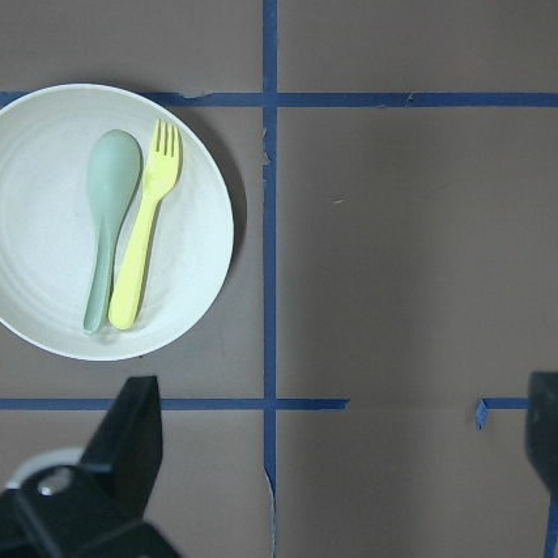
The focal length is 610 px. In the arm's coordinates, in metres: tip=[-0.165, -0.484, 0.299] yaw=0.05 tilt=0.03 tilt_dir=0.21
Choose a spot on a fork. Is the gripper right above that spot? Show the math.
Fork: at (147, 245)
Going straight down, the gripper lands at: (312, 213)
Offset right in the image: about -0.121 m
Offset up in the image: about -0.020 m
Image right, in the arm's axes = (cos(yaw), sin(yaw)) = (cos(0.05), sin(0.05)) = (0.999, 0.050)
Image up, in the arm's axes = (-sin(yaw), cos(yaw)) = (-0.050, 0.999)
Move = offset right * image right + offset up * image up = -0.121 * (0.999, 0.050) + (-0.020) * (-0.050, 0.999) = (-0.120, -0.026) m
Target = tip + move = (-0.165, -0.484) + (-0.120, -0.026) = (-0.285, -0.510) m
Distance to move = sqrt((-0.120)^2 + (-0.026)^2) = 0.123 m
Lined up (within 0.02 m)? 0.123 >= 0.02, so no
